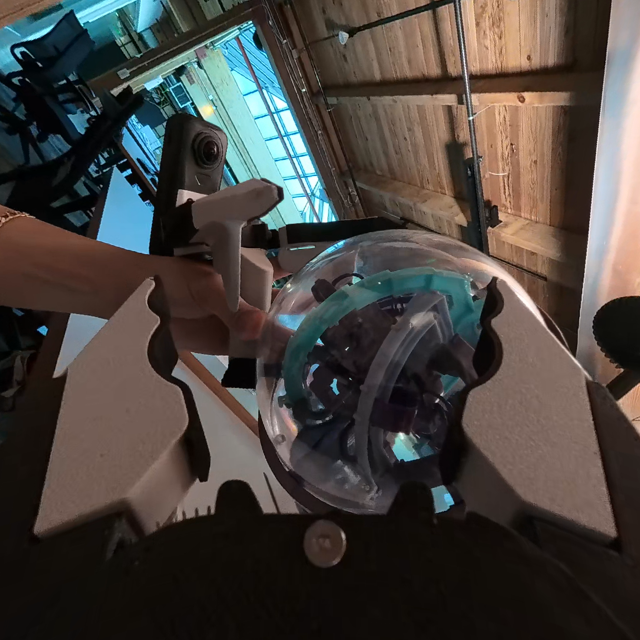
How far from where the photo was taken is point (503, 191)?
10.829 ft

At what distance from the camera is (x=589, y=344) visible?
7.282 feet

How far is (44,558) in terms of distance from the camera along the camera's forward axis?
0.177ft

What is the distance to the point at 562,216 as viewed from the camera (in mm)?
2929

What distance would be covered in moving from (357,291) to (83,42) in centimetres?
369.0

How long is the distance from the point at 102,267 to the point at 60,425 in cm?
18.2

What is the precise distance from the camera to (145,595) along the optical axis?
0.047m

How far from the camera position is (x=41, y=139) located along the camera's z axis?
2.883 m

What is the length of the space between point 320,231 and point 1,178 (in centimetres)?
165.8

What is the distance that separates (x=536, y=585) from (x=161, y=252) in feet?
0.871

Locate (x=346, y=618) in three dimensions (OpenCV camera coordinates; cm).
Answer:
(0.3, 3.6, 4.5)

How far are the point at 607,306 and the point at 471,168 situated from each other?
2.208 meters

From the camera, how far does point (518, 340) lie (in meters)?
0.093

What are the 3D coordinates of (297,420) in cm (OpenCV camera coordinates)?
(-0.9, 4.1, 15.0)

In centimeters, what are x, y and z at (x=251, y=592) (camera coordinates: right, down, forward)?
(-0.9, 3.5, 4.7)

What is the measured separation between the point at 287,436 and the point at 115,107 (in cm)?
128.4

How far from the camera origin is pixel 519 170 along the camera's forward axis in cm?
300.0

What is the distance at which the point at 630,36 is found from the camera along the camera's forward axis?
4.213ft
